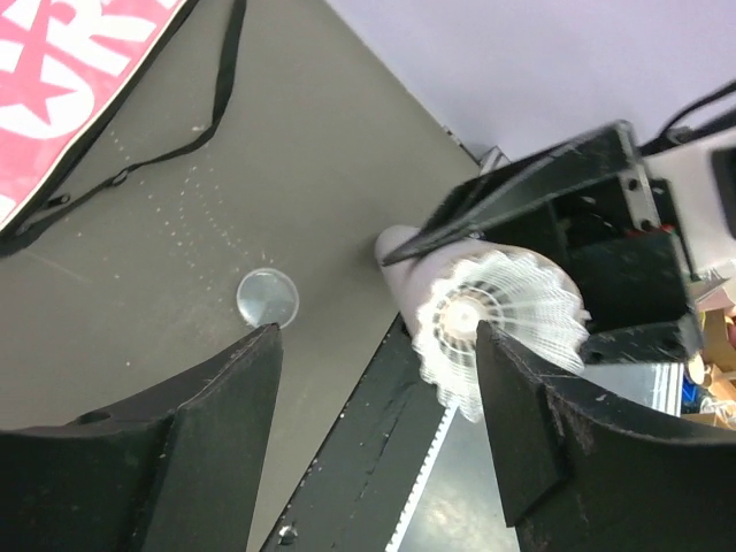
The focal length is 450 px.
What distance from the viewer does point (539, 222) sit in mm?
241

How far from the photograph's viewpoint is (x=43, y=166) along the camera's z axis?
1.233ft

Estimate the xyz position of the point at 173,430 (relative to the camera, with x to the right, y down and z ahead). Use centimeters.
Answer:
(-3.3, 2.5, 7.2)

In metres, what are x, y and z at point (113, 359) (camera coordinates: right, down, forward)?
(-0.221, 0.070, 0.378)

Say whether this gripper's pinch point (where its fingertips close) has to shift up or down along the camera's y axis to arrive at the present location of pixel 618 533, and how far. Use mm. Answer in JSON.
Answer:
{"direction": "down", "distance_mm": 18}

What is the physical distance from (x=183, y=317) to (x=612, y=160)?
372 millimetres

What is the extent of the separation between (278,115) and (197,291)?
24.9 centimetres

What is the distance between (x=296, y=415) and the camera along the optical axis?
449 millimetres

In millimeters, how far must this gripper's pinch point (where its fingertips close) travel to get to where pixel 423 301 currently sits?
37

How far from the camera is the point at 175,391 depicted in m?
0.089

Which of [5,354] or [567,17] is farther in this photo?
[567,17]

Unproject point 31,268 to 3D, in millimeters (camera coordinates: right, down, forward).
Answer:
(-282, -7, 365)

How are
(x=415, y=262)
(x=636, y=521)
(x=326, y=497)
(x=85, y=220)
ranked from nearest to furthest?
(x=636, y=521)
(x=415, y=262)
(x=85, y=220)
(x=326, y=497)

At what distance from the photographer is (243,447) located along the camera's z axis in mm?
107

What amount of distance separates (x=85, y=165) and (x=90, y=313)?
0.141 m

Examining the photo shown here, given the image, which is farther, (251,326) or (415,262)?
(251,326)

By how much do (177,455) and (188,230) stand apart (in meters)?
0.410

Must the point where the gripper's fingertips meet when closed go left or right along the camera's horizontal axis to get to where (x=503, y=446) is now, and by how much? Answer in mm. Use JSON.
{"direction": "right", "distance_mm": 32}

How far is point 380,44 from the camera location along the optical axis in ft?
2.282

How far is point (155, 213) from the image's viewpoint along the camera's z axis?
17.10 inches

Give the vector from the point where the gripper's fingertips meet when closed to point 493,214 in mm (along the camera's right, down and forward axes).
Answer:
(56, -49, 64)

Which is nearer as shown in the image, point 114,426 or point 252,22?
point 114,426

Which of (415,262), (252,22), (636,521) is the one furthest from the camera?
(252,22)

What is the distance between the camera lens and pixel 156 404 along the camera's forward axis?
0.081m

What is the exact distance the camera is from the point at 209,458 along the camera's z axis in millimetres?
87

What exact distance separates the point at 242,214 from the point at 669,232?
0.400 m

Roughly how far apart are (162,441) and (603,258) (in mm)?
216
